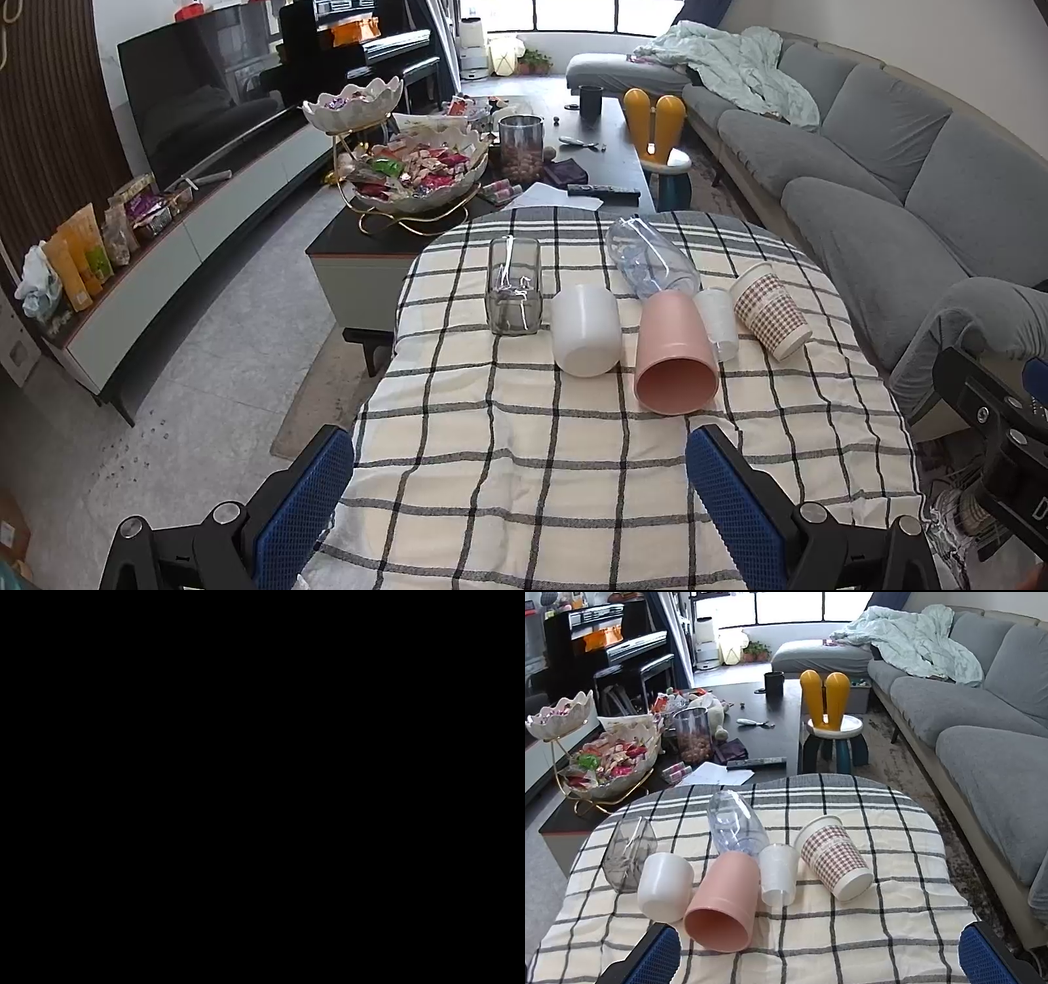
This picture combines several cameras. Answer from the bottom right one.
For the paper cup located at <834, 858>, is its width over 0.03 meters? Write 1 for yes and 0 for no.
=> 1
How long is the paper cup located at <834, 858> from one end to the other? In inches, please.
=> Around 4.2 inches, longest side.
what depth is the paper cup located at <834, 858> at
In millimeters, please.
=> Estimated at 390 millimeters.
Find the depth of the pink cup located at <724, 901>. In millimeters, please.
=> I'd estimate 320 millimeters.
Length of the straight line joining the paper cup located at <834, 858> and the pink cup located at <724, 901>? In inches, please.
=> Roughly 5.4 inches in a straight line.
